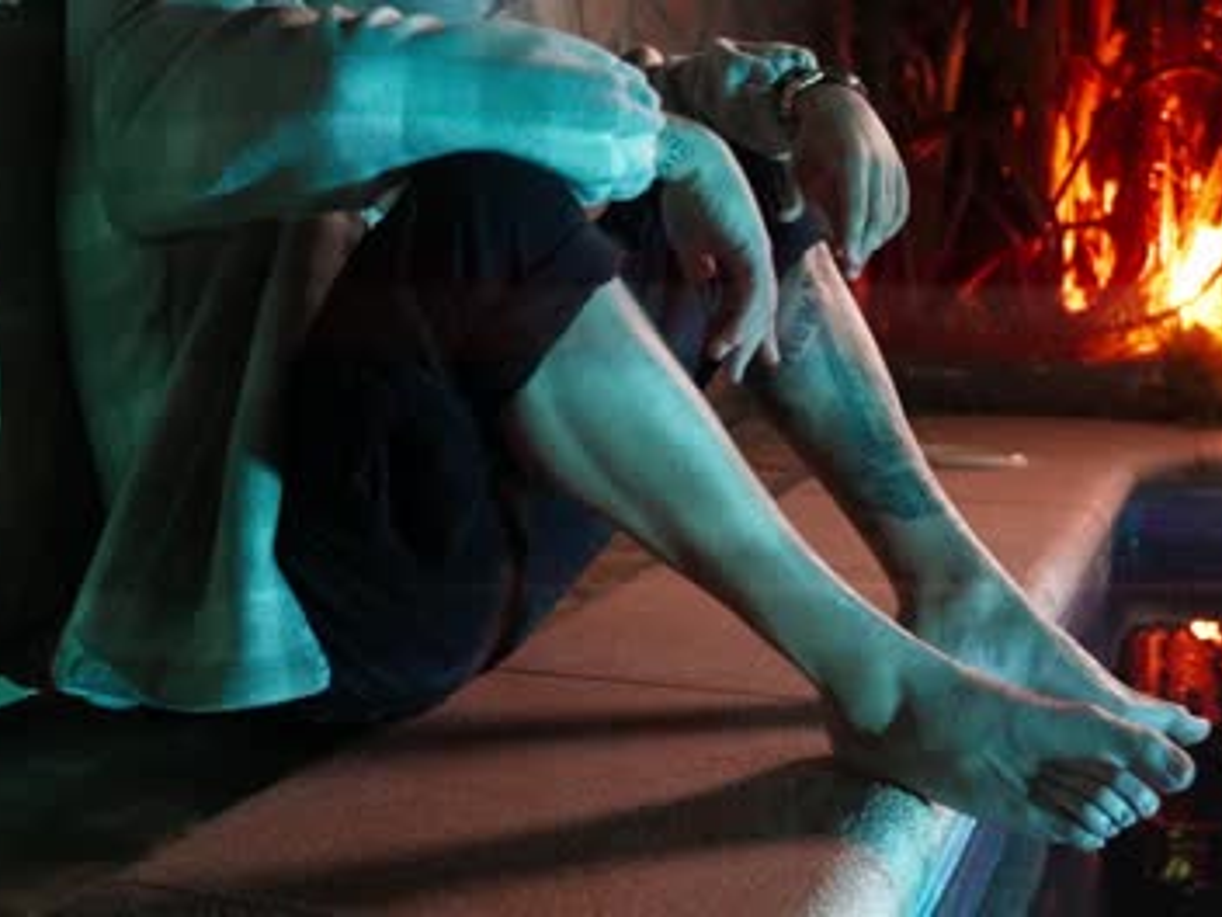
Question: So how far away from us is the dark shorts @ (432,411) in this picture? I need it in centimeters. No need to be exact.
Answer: roughly 178 cm

